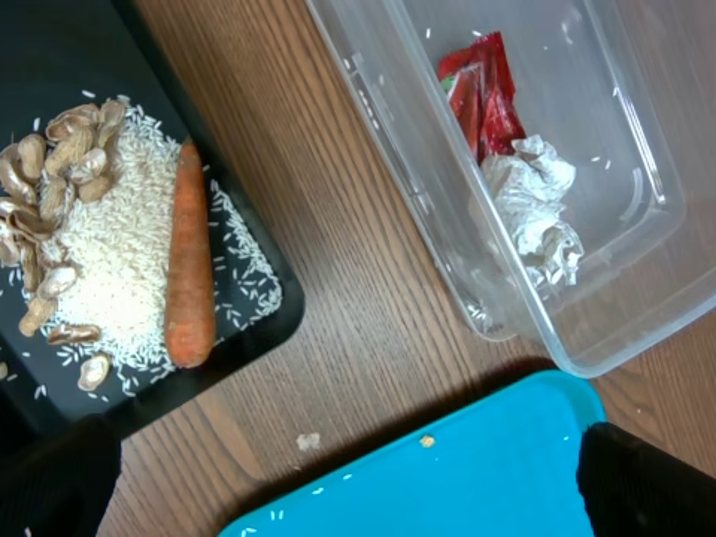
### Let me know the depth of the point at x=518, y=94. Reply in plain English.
That's 32.1cm.

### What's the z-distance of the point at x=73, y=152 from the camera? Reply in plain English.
25.7cm, roughly.

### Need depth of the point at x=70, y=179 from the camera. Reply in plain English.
That's 25.9cm.

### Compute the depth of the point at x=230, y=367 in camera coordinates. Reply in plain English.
Somewhere near 29.3cm.

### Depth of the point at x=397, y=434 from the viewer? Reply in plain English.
Close to 33.6cm.

